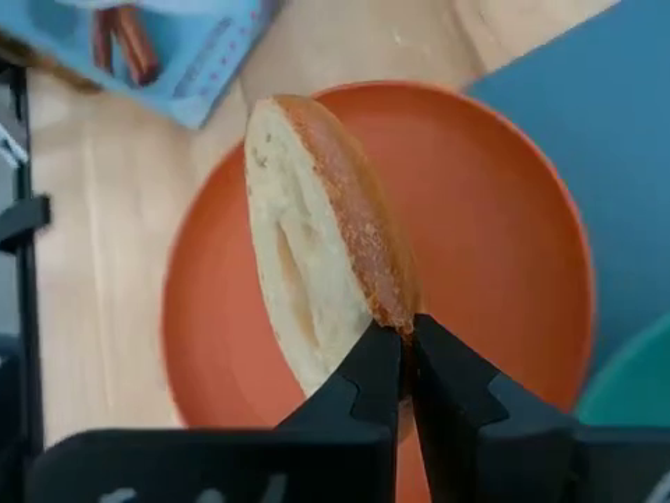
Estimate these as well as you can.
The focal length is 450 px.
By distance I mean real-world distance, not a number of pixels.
1. What is the Euclidean distance between the point at x=402, y=182 and the point at x=285, y=48?
14 centimetres
2. Depth estimate for the point at x=175, y=92, please.
27 centimetres
3. What's the front-to-back distance from the point at x=232, y=341 to the point at x=10, y=368, relative to the camera?
10 centimetres
4. Hey, which is nearer the camera, the point at x=402, y=182 or the point at x=391, y=227?
the point at x=391, y=227
5. What is the distance between the point at x=10, y=368 and the point at x=637, y=94, measured point to point?
42 centimetres
